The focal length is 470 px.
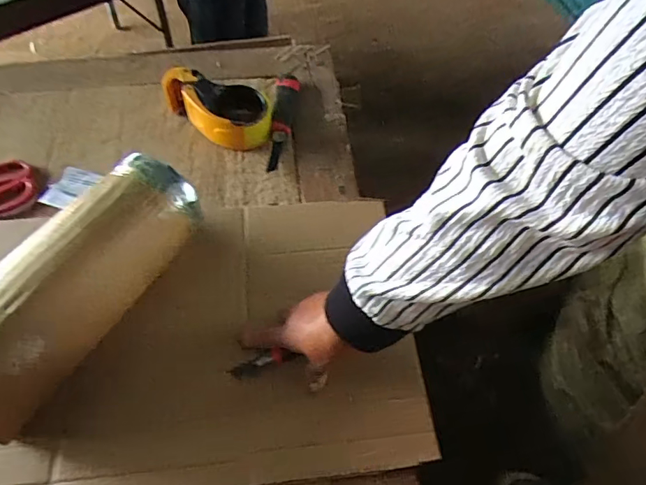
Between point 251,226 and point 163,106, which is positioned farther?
point 163,106

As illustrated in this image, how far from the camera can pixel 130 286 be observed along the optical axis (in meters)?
0.521

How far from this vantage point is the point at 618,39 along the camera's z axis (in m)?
0.228

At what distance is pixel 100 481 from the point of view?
1.518 feet

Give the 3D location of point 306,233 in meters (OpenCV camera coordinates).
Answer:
(-0.022, -0.013, 0.649)

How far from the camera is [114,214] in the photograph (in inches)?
19.78

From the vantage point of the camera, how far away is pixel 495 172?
0.326 metres

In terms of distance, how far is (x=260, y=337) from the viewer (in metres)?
0.536

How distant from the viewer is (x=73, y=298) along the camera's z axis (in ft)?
1.569

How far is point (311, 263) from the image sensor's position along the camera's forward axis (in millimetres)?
625

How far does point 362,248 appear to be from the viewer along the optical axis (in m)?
0.447

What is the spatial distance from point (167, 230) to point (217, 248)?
0.298 ft

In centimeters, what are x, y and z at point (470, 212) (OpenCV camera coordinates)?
(10.3, -2.1, 33.2)

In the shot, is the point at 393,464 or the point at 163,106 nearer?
the point at 393,464

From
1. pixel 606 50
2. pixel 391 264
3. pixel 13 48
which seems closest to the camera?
pixel 606 50

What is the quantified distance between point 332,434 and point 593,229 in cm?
33.7

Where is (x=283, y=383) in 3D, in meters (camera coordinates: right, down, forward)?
(-0.044, 0.159, 0.531)

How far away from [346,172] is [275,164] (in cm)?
10.7

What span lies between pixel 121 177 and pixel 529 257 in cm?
42.7

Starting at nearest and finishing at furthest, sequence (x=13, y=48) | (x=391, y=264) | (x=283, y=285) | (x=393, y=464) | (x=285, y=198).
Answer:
(x=391, y=264) < (x=393, y=464) < (x=283, y=285) < (x=285, y=198) < (x=13, y=48)

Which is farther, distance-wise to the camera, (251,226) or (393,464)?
(251,226)

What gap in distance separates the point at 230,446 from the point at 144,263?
21.9 cm

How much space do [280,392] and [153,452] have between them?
14.2 centimetres
